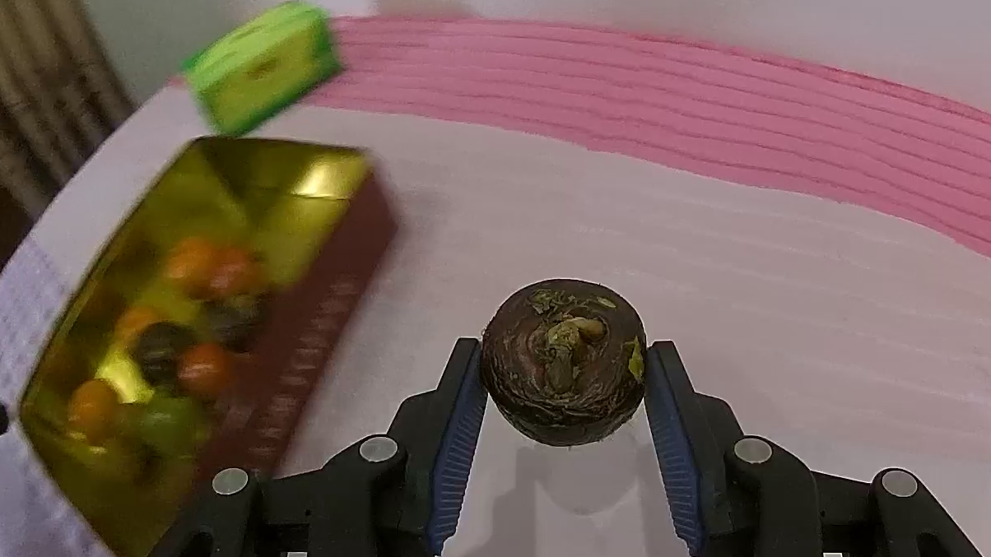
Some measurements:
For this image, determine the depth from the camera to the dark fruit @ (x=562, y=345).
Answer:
10.8 cm
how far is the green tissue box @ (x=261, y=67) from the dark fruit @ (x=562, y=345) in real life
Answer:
37.2 cm
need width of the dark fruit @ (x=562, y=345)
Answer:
3.6 cm
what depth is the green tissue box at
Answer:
34.3 cm
